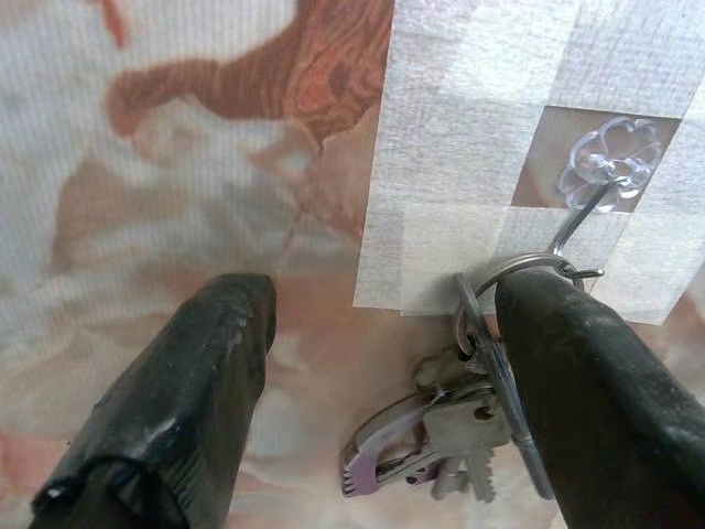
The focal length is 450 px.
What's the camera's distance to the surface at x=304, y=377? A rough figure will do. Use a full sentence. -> The range from the camera to the surface at x=304, y=377 is 13 centimeters.
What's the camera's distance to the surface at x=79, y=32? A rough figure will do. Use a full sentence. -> The range from the camera to the surface at x=79, y=32 is 8 centimeters.
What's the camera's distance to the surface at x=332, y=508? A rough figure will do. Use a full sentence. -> The range from the camera to the surface at x=332, y=508 is 17 centimeters.
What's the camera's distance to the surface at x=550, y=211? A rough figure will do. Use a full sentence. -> The range from the camera to the surface at x=550, y=211 is 11 centimeters.
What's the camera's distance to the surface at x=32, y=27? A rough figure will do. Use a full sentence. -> The range from the camera to the surface at x=32, y=27 is 8 centimeters.
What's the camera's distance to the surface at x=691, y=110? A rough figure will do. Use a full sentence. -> The range from the camera to the surface at x=691, y=110 is 9 centimeters.
